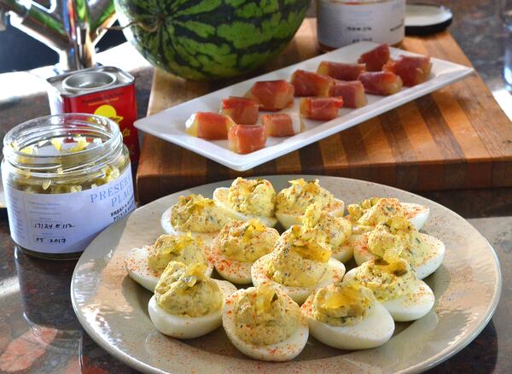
Depth of the deviled egg half at (298, 265) from the viewer?
Approximately 821 millimetres.
Say the depth of the red and white can.
Approximately 976 millimetres.
If you measured from the camera, would pixel (38, 305) or the pink prosciutto slice at (209, 125) be closer?
Pixel (38, 305).
How far is the red and white can at (99, 99) to the pink prosciutto slice at (209, 125)?
Approximately 96 millimetres.
What's the camera's distance to the white egg white at (299, 291)?
Approximately 816 millimetres.
Based on this photo, what's the distance between the deviled egg half at (298, 265) and the white egg white at (299, 291)?
Approximately 17 millimetres.
